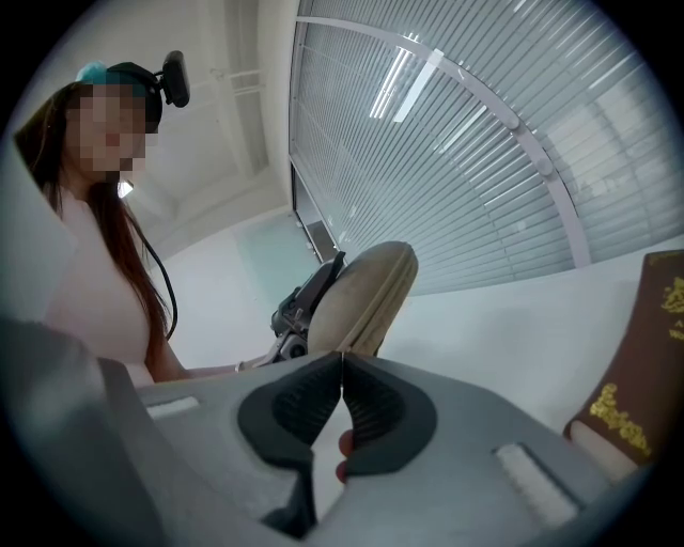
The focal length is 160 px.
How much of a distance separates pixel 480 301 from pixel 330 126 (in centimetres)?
96.3

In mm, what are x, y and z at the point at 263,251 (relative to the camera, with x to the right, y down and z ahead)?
(-1054, -280, 2014)

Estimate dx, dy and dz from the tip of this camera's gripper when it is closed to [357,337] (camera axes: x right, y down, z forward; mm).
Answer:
(19, -3, 12)

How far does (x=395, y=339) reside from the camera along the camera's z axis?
395mm

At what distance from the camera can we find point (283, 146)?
1.226 m

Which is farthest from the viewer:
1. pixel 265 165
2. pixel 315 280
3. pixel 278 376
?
pixel 265 165

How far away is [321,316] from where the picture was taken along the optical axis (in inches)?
5.50

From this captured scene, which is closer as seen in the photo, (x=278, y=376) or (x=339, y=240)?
(x=278, y=376)

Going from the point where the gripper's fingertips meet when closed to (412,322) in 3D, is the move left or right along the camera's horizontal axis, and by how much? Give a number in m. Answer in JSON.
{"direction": "right", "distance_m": 0.211}

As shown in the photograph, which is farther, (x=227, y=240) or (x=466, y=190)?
(x=227, y=240)

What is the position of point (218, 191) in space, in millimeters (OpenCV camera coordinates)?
(-2039, -1333, 2102)

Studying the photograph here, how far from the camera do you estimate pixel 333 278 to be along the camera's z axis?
0.159 meters

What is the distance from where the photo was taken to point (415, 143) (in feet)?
1.202

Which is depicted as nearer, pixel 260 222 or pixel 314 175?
pixel 314 175

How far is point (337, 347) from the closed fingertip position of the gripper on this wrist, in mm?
14

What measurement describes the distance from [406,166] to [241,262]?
2.150m

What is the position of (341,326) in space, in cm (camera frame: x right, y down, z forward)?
(-0.1, 4.3, 12.3)

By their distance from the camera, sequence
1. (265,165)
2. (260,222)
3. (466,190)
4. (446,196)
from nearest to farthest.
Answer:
1. (466,190)
2. (446,196)
3. (260,222)
4. (265,165)

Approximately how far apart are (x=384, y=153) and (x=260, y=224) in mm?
2108

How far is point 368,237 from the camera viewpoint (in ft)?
2.659

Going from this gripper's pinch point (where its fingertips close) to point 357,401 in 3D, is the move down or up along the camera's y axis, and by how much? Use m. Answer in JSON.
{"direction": "down", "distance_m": 0.028}

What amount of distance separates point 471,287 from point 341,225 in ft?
2.708

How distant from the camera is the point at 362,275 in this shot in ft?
0.454

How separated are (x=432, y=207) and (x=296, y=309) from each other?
467mm

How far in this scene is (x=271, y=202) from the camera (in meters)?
2.220

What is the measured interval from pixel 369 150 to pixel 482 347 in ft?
2.273

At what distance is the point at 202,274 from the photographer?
1.783m
